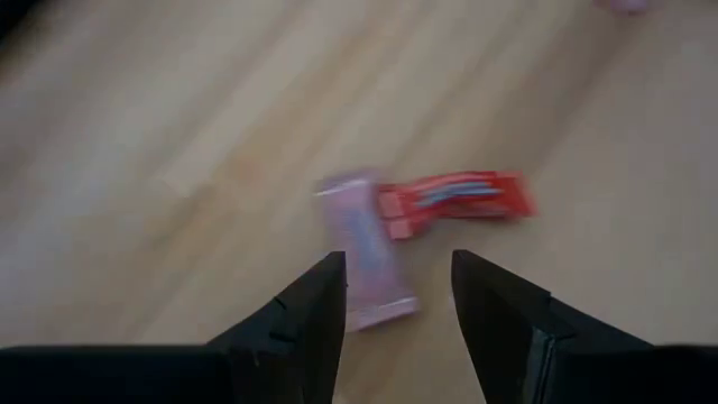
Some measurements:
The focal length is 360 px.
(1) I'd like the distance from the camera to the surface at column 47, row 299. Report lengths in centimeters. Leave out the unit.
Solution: 15.8
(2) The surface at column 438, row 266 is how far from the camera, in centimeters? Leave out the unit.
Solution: 14.8
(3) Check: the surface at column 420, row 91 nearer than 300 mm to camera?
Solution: Yes
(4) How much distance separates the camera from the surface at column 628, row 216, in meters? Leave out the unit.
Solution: 0.148
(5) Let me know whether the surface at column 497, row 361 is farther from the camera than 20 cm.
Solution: No
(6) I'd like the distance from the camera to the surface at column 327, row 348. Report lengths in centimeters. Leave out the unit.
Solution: 7.8
